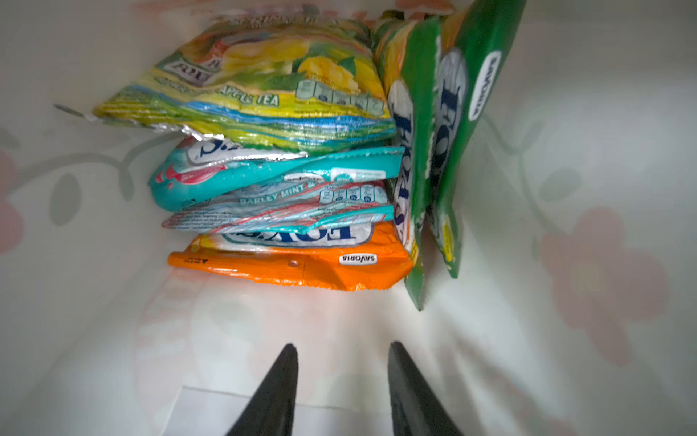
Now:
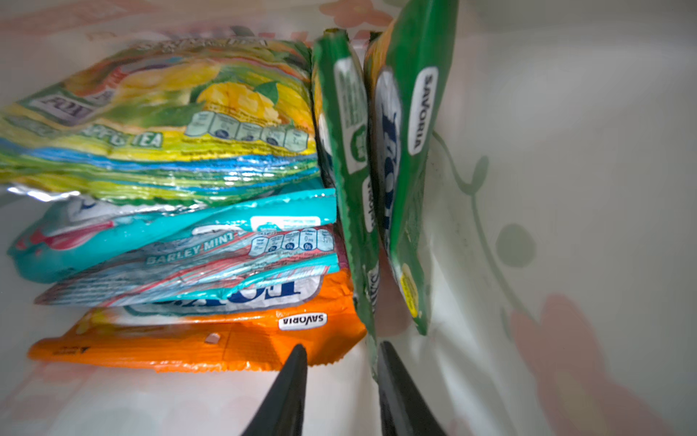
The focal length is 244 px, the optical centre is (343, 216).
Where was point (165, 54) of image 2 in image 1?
[255, 29]
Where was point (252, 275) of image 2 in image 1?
[323, 218]
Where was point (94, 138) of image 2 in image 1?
[230, 96]
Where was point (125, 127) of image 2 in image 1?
[248, 89]
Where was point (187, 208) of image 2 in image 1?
[292, 155]
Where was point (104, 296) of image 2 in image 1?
[213, 224]
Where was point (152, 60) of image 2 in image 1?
[248, 36]
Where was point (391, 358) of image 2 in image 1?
on the gripper
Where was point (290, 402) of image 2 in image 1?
on the gripper
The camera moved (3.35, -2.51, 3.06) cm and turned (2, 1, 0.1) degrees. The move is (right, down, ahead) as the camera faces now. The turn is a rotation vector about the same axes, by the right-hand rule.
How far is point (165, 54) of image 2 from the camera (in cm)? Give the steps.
Match in image 1: (255, 29)
Lens distortion: small, but non-square pixels can throw off triangulation
Depth by eye ≈ 12.3 cm
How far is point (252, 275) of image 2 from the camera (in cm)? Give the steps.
Match in image 1: (323, 218)
Lens distortion: small
Without the rotation = (323, 218) rotated by (-2, -1, -0.1) degrees = (319, 227)
Shift in x = 319 − 252 = 67 px
Pixels from centre = 319 − 343 = -24 px
Depth = (focal length × move right − pixels from centre × move ahead) / shift = (244 × 3.35 − (-24) × 3.06) / 67 = (817.4 − (-73.44)) / 67 = 890.84 / 67 = 13.3 cm
